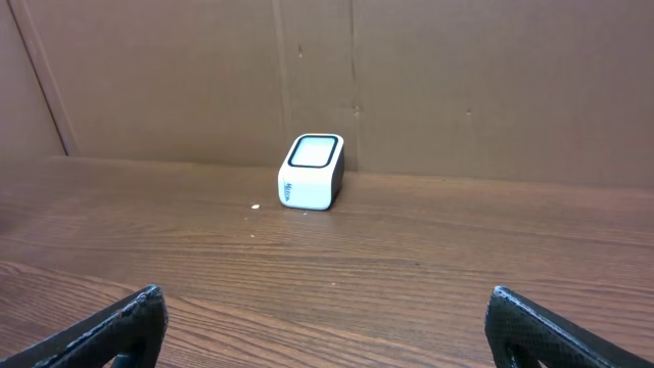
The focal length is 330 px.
Input: Give the 3D distance separating the surface at (628,63) and the surface at (449,19).
A. 16.1 inches
B. 10.2 inches
C. 25.2 inches
Output: B
Input: Give the 3D distance separating the surface at (361,180) and the surface at (635,241).
A. 10.6 inches
B. 15.4 inches
C. 22.3 inches
Output: B
Input: Give the 3D distance separating the surface at (144,165) and the surface at (50,20).
A. 15.6 inches
B. 25.0 inches
Output: A
Input: The surface at (449,19) is how far from the camera?
A. 13.8 inches
B. 30.3 inches
C. 9.3 inches
D. 20.5 inches
Output: D
Input: how far behind the surface at (635,241), depth-wise, is the surface at (361,180)?
A. 8.6 inches
B. 1.1 inches
C. 2.1 inches
D. 4.3 inches
Output: A
Input: Need the closer of the surface at (628,63) and the surface at (234,139) to the camera.
A. the surface at (234,139)
B. the surface at (628,63)
Output: B
